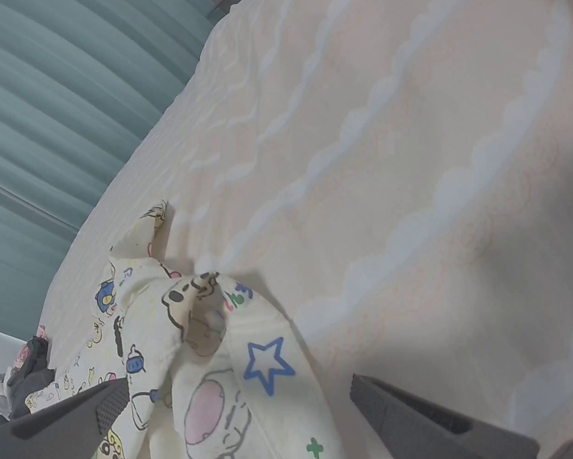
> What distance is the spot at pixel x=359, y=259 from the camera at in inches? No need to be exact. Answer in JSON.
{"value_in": 4}
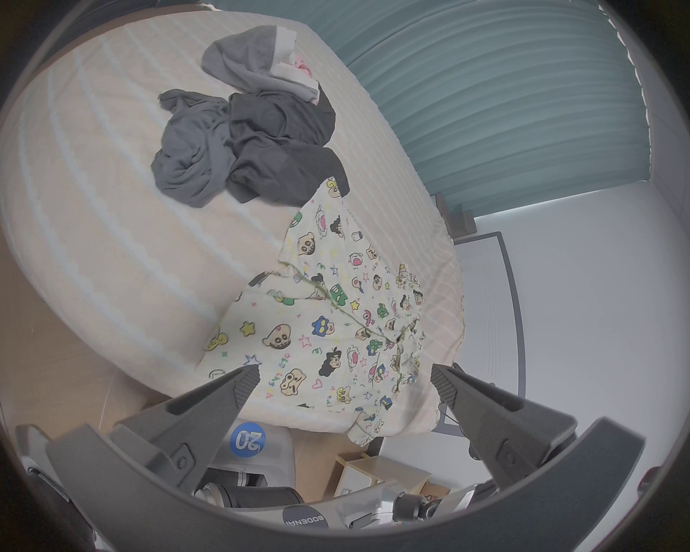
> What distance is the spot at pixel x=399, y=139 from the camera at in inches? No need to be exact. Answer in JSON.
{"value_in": 50}
